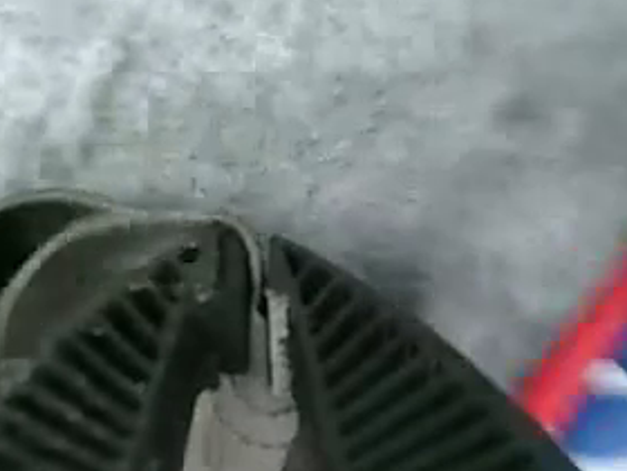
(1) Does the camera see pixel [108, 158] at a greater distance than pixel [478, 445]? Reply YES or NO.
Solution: YES
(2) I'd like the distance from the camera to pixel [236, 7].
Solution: Approximately 14.4 centimetres
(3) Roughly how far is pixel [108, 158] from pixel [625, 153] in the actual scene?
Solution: Approximately 8.0 centimetres
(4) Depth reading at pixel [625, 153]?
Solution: Approximately 15.4 centimetres
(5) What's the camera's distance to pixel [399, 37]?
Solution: Approximately 14.6 centimetres
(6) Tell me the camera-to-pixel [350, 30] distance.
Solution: Approximately 14.6 centimetres
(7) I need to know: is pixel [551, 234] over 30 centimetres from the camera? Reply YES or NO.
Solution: NO
